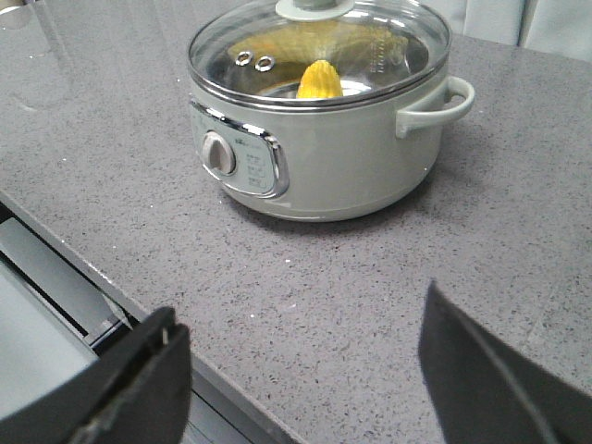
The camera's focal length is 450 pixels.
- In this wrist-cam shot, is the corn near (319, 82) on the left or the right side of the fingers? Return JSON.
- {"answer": "right"}
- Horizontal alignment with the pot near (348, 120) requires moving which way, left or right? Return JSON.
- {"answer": "right"}
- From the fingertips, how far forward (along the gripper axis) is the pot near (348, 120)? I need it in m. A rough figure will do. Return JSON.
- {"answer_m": 0.25}
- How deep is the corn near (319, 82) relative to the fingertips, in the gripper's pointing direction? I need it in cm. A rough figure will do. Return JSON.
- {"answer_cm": 38}
